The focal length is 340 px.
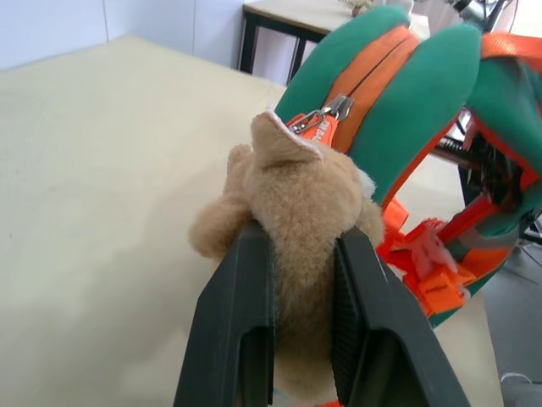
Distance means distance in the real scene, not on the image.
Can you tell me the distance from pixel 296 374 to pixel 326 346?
0.012 m

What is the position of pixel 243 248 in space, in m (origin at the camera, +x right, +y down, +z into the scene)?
(-0.006, 0.009, 0.071)

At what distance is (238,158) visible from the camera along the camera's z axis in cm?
10.4

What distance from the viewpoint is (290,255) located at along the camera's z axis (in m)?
0.074

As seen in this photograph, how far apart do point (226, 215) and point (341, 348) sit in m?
0.041

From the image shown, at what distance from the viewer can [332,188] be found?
0.263 feet

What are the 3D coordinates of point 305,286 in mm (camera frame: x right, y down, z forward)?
(7, 18, 73)

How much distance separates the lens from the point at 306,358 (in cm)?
7.5

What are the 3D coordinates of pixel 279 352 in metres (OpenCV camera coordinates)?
(0.002, 0.033, 0.075)

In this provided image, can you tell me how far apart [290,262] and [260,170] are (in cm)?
2.6

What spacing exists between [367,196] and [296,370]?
0.047 meters

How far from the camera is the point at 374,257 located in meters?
0.071

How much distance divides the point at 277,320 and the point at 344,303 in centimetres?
1.6

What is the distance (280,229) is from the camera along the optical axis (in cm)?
7.6

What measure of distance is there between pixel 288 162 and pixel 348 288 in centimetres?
3.4

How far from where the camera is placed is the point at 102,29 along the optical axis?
0.761m

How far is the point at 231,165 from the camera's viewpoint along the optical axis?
0.348 ft

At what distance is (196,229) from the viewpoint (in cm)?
8.9
